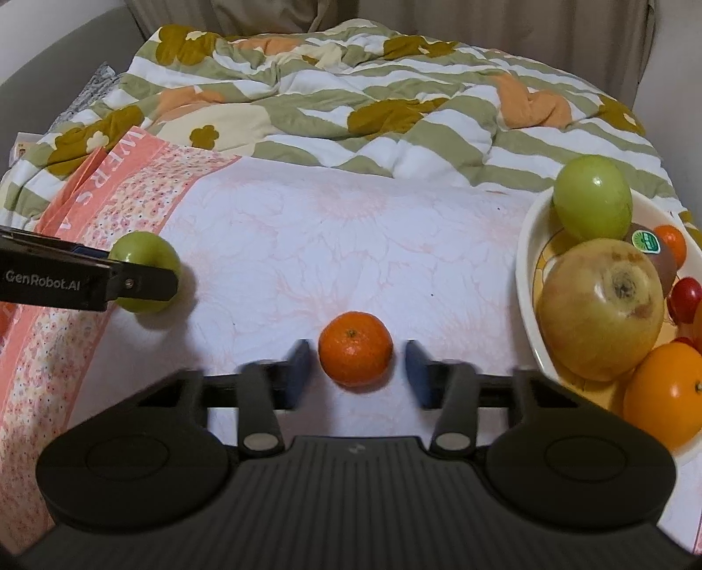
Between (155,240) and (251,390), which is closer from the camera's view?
(251,390)

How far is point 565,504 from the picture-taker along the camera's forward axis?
0.03 m

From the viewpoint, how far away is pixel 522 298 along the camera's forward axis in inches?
5.61

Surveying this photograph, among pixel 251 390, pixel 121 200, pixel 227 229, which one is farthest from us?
pixel 121 200

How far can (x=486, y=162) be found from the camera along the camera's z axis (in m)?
0.54

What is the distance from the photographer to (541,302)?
145 millimetres

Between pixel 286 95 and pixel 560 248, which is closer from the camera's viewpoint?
pixel 560 248

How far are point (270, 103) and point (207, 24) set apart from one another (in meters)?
0.85

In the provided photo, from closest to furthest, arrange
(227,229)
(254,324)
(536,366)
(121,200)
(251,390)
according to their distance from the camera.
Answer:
(251,390), (536,366), (254,324), (227,229), (121,200)

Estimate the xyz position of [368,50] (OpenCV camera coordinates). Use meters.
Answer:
(0.040, -0.635, 0.795)

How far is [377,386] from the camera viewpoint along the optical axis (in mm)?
159

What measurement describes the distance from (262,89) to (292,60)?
0.395 ft

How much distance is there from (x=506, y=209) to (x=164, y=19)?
5.358ft

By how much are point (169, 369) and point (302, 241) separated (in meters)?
0.12

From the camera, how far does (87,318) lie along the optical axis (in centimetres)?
18.9

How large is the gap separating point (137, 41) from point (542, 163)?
169.3 centimetres

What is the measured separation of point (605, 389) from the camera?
0.437ft

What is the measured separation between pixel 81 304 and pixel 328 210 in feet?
0.55

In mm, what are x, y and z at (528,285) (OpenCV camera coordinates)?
(85, 8, 146)

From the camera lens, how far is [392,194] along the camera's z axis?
9.32 inches

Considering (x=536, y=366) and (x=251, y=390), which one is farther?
(x=536, y=366)

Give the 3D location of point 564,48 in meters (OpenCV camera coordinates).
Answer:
(0.800, -0.842, 0.835)

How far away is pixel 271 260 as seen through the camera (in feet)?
0.68
